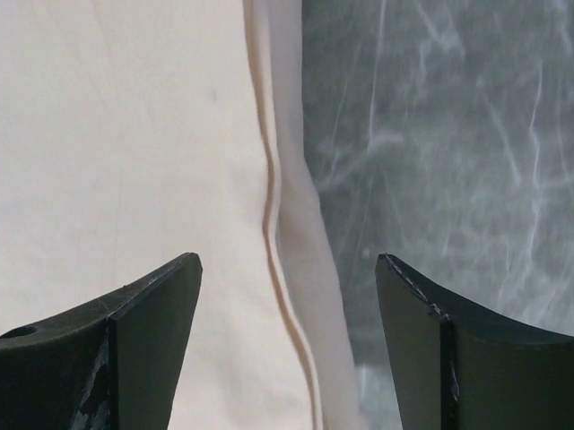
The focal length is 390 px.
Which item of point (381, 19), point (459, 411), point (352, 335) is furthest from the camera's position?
point (352, 335)

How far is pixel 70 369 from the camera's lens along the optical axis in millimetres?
68

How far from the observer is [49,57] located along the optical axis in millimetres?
264

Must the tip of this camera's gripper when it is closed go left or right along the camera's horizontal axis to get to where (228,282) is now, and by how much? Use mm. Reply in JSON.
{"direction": "left", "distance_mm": 33}

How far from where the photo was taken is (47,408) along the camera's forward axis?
64 millimetres

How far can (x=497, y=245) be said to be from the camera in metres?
0.232

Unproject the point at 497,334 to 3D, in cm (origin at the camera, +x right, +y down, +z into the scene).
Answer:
(3.8, 2.2, 6.9)

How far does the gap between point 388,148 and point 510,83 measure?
7.8 cm

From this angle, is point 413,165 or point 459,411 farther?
point 413,165

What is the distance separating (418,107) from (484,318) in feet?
0.603

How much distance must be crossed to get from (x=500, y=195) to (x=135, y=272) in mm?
233

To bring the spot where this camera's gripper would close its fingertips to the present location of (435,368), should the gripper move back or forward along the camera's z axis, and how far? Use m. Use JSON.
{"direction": "back", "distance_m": 0.067}

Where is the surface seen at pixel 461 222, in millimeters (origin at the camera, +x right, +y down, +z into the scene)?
(109, 5, 238)

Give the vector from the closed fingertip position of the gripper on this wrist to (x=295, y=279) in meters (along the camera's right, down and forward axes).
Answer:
(0.004, 0.016, 0.054)

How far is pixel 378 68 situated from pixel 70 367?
0.232 m

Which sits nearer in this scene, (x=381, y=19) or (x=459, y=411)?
(x=459, y=411)

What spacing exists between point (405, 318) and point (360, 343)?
0.593 feet

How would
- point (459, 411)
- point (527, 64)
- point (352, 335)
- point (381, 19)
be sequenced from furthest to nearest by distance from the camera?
point (352, 335) → point (381, 19) → point (527, 64) → point (459, 411)

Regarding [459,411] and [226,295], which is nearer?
[459,411]

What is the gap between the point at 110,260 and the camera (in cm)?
26.3

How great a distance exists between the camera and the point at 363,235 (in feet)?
0.858

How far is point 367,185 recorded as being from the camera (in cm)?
25.6

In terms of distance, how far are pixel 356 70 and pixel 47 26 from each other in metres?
0.203

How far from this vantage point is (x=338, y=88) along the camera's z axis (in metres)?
0.254

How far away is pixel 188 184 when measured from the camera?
0.762ft

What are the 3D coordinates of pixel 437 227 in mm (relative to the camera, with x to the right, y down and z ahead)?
(96, 8, 244)

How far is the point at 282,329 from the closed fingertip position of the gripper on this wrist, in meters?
0.070
